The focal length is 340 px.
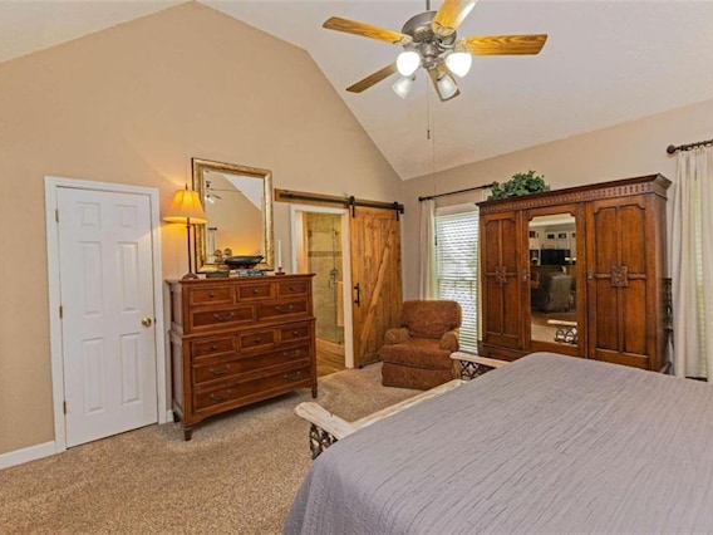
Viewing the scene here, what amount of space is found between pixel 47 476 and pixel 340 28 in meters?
3.54

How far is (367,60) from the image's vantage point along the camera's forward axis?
398cm

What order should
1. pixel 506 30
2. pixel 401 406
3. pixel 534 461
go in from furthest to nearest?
pixel 506 30 → pixel 401 406 → pixel 534 461

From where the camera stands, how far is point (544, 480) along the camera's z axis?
0.95 metres

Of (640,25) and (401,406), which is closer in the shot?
(401,406)

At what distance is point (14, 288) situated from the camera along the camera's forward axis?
2.73 meters

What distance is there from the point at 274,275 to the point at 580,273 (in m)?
2.92

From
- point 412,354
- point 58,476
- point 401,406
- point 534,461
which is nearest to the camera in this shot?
point 534,461

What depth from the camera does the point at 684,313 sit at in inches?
108

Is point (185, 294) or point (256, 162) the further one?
point (256, 162)

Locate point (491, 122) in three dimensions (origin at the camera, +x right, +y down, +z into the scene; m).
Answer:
(1.58, -1.69, 3.93)

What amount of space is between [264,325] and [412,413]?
230cm

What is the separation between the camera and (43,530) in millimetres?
2003

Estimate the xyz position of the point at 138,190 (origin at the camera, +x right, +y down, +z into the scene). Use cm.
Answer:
(-197, -70, 323)

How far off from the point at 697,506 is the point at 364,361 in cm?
421

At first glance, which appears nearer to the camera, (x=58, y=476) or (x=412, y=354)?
(x=58, y=476)

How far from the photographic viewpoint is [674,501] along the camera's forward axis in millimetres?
831

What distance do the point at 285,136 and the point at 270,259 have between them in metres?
1.50

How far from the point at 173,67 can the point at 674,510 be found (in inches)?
175

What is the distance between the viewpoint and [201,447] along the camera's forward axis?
2.83 m

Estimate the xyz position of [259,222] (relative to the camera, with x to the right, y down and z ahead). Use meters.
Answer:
(-1.10, -0.51, 3.98)

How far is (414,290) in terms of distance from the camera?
5.43 metres

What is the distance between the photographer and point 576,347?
3044 millimetres
